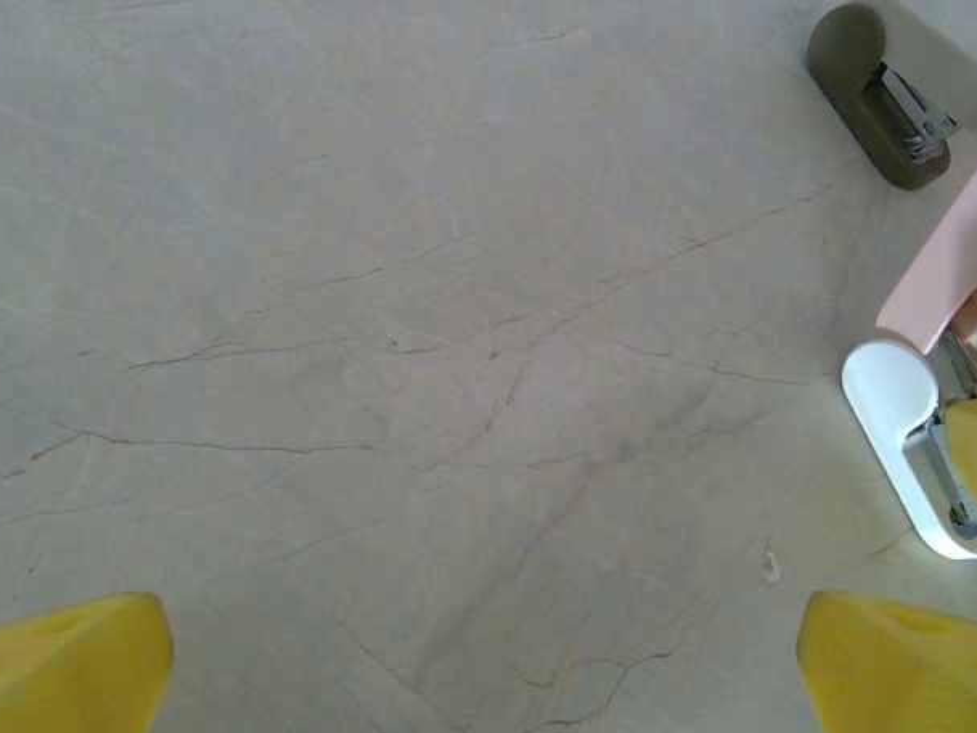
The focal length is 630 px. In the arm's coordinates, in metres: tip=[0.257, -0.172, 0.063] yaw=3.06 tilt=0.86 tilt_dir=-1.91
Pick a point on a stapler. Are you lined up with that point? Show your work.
Stapler: at (876, 52)
Spot straight below the gripper: (423, 627)
Gap right in the picture ≈ 0.140 m
Gap up in the picture ≈ 0.175 m
Picture right, in the arm's axes = (cos(yaw), sin(yaw)) = (cos(3.06), sin(3.06)) = (-0.997, 0.082)
Picture up, in the arm's axes = (-sin(yaw), cos(yaw)) = (-0.082, -0.997)
Move = gap right × picture right + gap up × picture up = 0.140 × (-0.997, 0.082) + 0.175 × (-0.082, -0.997) = (-0.154, -0.163) m
New position = tip + move = (0.257, -0.172) + (-0.154, -0.163) = (0.103, -0.335) m
Length of the move = √((-0.154)² + (-0.163)²) = 0.224 m
Lined up (within 0.02 m)? 0.224 ≥ 0.02, so no
